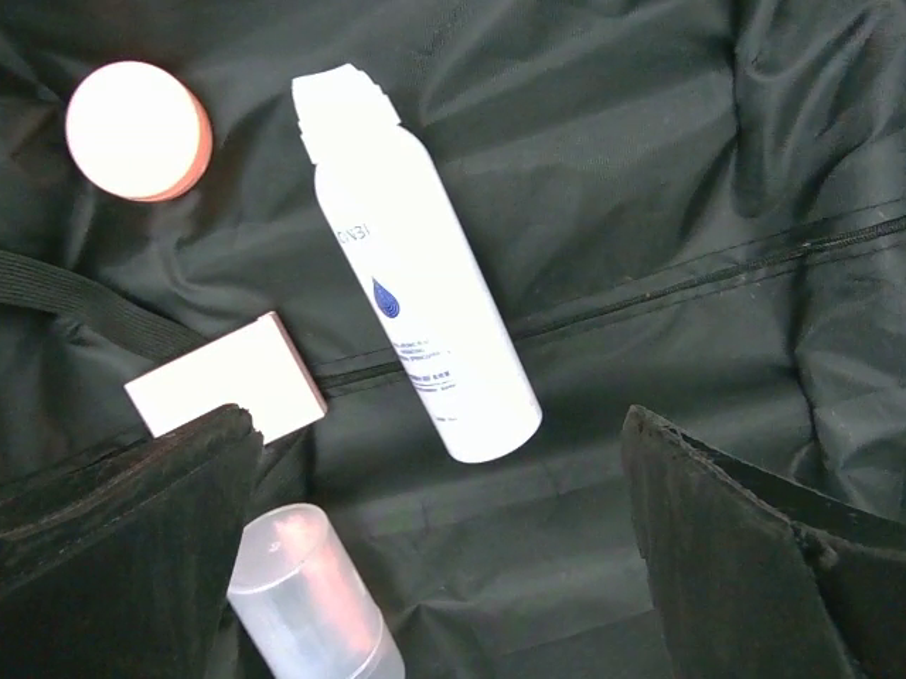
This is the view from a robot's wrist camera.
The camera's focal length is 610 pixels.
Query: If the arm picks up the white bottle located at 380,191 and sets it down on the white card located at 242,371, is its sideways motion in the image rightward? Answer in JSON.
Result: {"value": "no"}
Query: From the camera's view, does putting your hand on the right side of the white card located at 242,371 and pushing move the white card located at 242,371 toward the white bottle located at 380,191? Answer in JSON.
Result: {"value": "no"}
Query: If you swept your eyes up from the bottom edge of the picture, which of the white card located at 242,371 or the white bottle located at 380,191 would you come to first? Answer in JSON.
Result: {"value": "the white card"}
